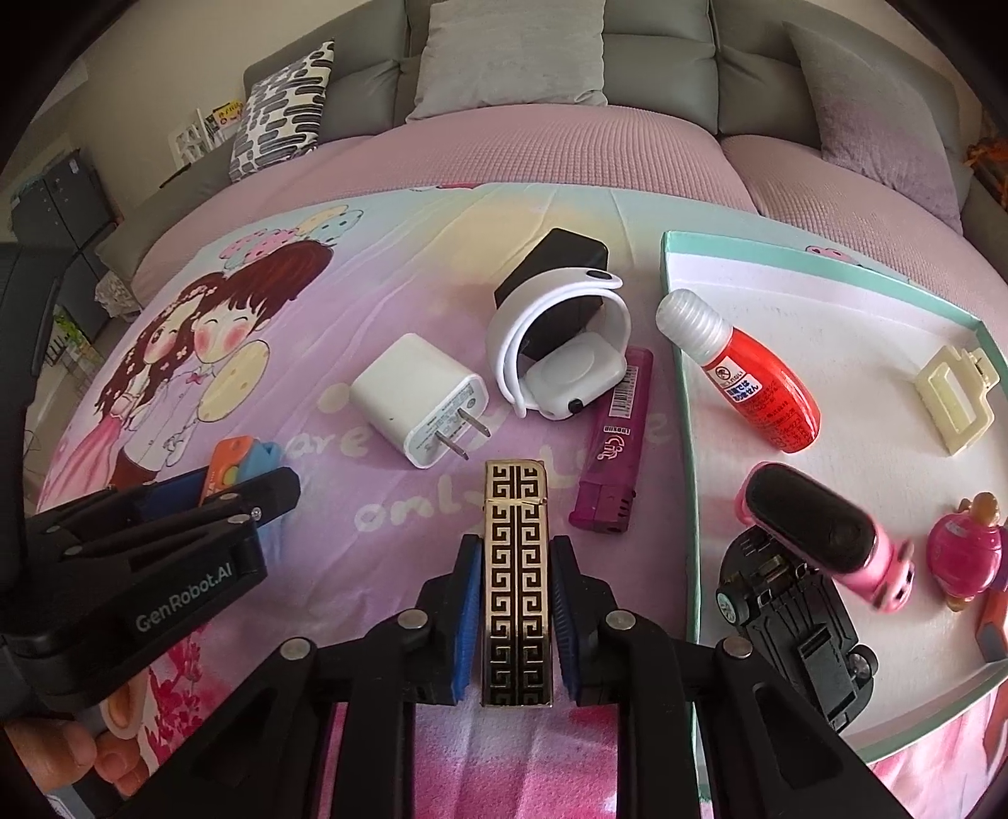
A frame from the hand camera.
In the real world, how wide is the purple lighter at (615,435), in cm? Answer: roughly 1.9 centimetres
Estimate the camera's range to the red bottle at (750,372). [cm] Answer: 10.9 centimetres from the camera.
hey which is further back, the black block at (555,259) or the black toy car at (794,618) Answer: The black block, it's more distant.
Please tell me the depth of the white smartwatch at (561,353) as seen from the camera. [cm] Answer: Estimated at 15.5 centimetres.
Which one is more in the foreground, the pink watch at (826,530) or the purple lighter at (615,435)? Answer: It looks like the pink watch is nearer.
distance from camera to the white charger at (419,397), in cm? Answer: Maybe 14.1 centimetres.
